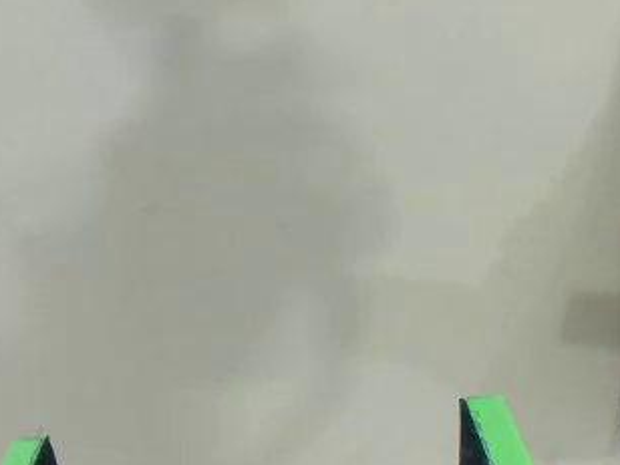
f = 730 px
Q1. what depth is the surface at (99, 296) at
(in inches) Leave out the unit.
A1. 12.5

Q2. Can you tell how far the surface at (534, 164) is from the camera, in inches? Leave out the unit.
A2. 13.4

Q3. Which is further off, the surface at (570, 341) or the surface at (327, 164)?
A3. surface at (570, 341)

Q4. Measure the surface at (570, 341) to the surface at (327, 164), straight line. (in inches) Leave out the unit.
A4. 6.6

Q5. Measure the surface at (375, 204) to the surface at (97, 413), straight line. (in inches) Leave out the unit.
A5. 6.5

